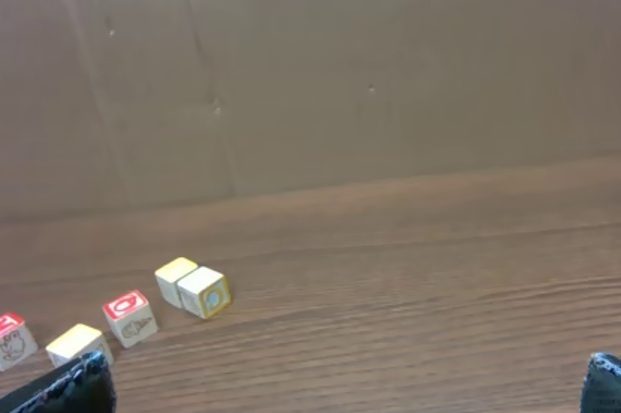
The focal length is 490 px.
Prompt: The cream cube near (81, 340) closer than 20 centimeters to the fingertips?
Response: No

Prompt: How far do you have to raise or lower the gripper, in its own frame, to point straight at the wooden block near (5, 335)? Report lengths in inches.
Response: 7.4 down

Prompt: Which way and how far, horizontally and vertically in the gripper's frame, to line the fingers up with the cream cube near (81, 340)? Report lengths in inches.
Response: 7.9 to the left; 7.0 down

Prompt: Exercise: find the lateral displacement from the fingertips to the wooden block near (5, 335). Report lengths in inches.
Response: 10.8 to the left

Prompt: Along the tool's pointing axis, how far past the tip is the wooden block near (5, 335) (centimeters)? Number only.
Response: 23.3

